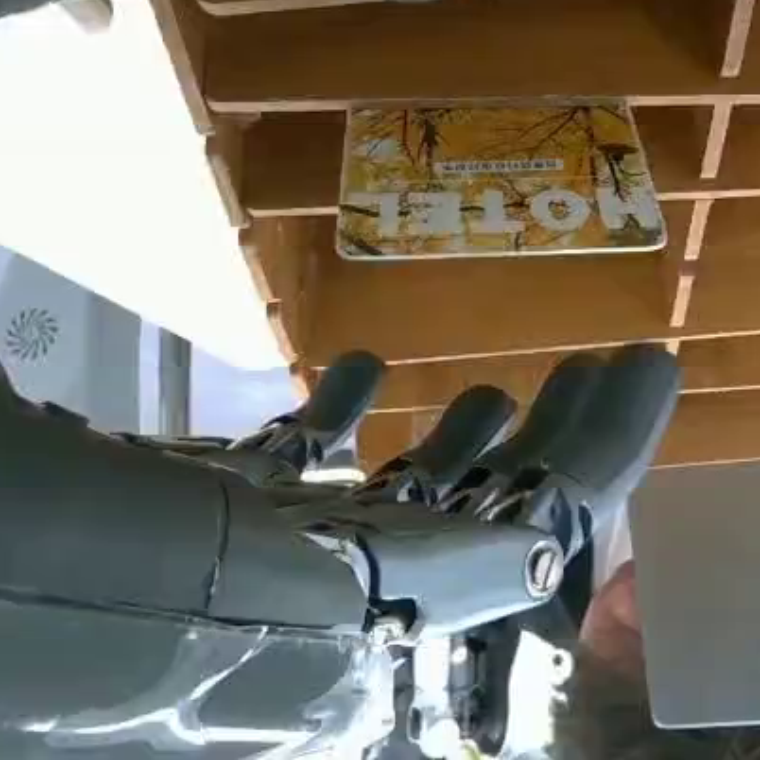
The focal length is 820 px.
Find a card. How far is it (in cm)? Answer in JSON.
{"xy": [473, 182], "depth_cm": 13.9}
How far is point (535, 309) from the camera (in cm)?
22.1
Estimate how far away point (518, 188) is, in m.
0.138
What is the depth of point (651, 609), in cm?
39.6
